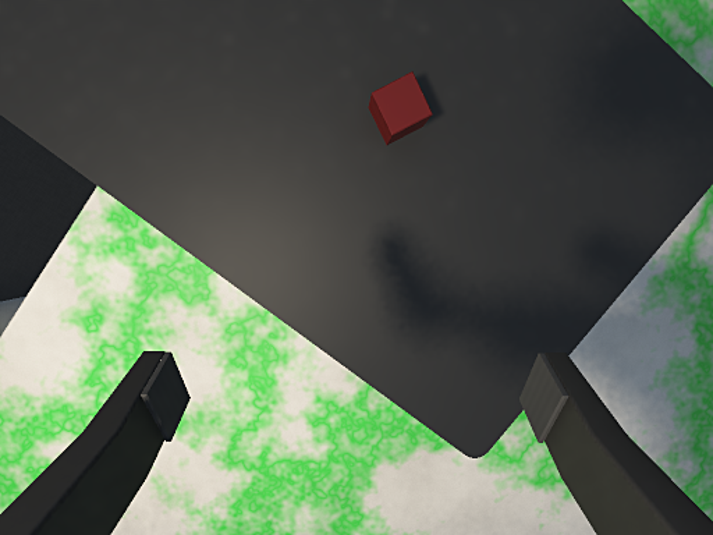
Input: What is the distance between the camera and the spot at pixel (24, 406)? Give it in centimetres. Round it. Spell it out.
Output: Thirty-one centimetres
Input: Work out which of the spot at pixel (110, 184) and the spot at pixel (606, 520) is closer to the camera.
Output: The spot at pixel (606, 520)
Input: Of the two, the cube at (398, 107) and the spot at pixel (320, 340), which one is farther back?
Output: The spot at pixel (320, 340)
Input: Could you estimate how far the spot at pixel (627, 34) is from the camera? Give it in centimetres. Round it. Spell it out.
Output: Thirty centimetres
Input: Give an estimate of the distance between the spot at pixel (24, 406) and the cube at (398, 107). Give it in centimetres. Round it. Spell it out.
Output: Forty centimetres
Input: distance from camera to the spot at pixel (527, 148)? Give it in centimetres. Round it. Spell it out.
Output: Thirty centimetres
